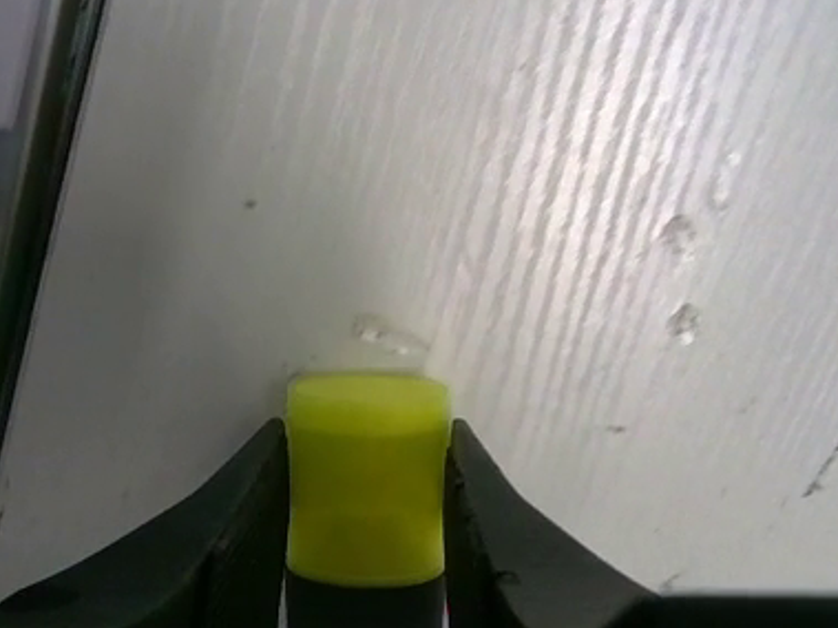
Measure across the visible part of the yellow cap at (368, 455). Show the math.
Real size ≈ 3.4 cm
Opposite edges: (368, 372), (368, 584)
Size in the image = 584 - 372 = 212 px
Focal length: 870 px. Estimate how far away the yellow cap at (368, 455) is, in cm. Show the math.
Distance = focal length × real size / size in the image = 870 × 3.4 / 212 = 14.0 cm
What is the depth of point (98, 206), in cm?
14.0
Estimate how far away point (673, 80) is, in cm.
14.1
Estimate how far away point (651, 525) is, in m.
0.159
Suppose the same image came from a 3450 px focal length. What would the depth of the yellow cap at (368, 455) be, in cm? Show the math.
Distance = focal length × real size / size in the image = 3450 × 3.4 / 212 = 55.3 cm
